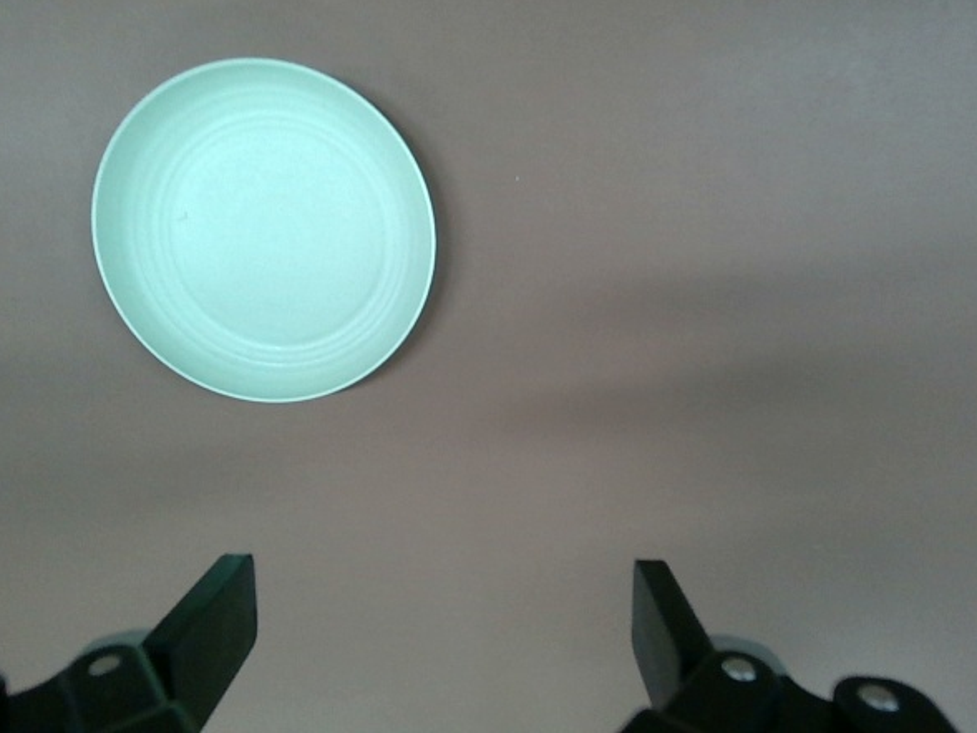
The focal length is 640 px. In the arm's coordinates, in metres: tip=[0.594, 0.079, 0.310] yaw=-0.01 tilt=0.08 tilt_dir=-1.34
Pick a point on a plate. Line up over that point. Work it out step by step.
Plate: at (264, 231)
Going straight down, the gripper lands at: (464, 337)
Error right in the image ≈ -0.137 m
Error up in the image ≈ 0.079 m
Image right, in the arm's axes = (cos(yaw), sin(yaw)) = (cos(-0.01), sin(-0.01)) = (1.000, -0.010)
Image up, in the arm's axes = (-sin(yaw), cos(yaw)) = (0.010, 1.000)
Move = error right * image right + error up * image up = -0.137 * (1.000, -0.010) + 0.079 * (0.010, 1.000) = (-0.136, 0.080) m
Goal = tip + move = (0.594, 0.079) + (-0.136, 0.080) = (0.458, 0.159) m
Distance to move = sqrt((-0.136)^2 + 0.080^2) = 0.158 m
Lined up before the move (within 0.02 m)? 0.158 >= 0.02, so no
